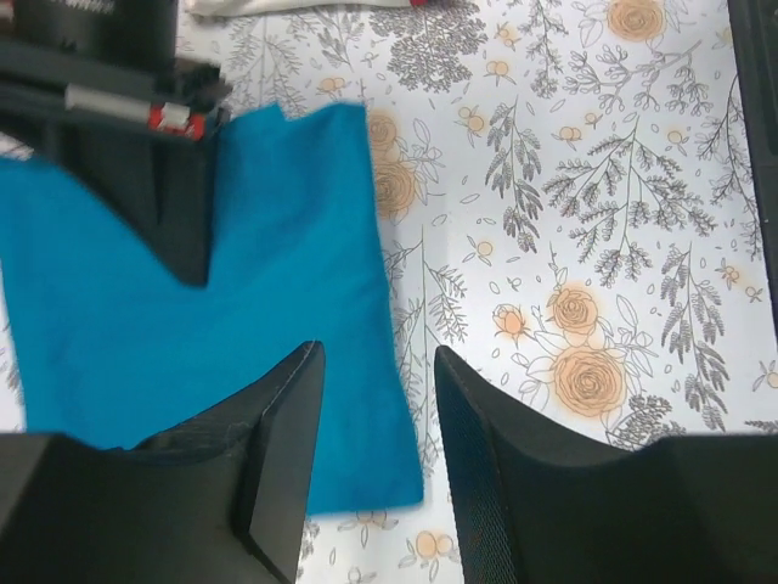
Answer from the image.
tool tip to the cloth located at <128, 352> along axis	2.5 inches.
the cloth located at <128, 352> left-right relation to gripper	Left.
